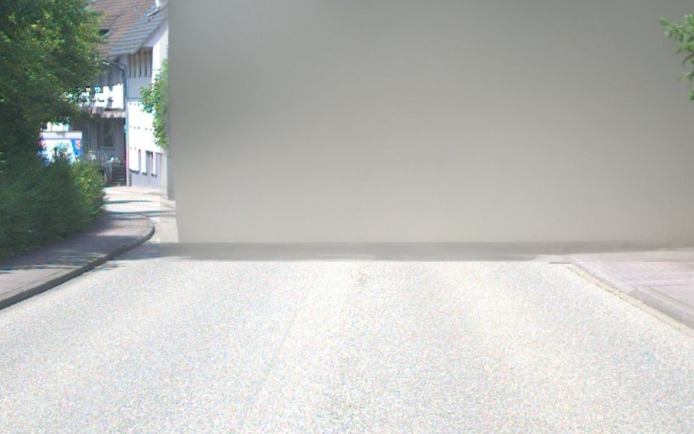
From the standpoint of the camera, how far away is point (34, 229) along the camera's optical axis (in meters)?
38.1

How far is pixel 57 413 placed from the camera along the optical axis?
15568 millimetres

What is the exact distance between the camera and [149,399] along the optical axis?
16.3m

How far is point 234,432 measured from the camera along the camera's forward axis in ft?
46.2

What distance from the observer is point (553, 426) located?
566 inches

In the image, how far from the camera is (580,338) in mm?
20982

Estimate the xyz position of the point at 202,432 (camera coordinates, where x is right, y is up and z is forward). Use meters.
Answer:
(-0.83, -1.23, 14.12)

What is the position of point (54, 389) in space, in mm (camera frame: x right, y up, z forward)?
(-2063, -1208, 17321)

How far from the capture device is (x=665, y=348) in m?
20.2

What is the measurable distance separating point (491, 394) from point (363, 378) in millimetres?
1313

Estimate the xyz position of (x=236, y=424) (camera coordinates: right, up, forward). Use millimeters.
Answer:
(-652, -1212, 14500)

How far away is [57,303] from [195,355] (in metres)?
8.84

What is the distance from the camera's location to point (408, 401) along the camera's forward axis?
51.7 feet

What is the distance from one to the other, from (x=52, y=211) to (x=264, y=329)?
17.7 meters

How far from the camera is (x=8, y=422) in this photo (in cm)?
1517

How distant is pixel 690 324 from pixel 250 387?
7.24 meters
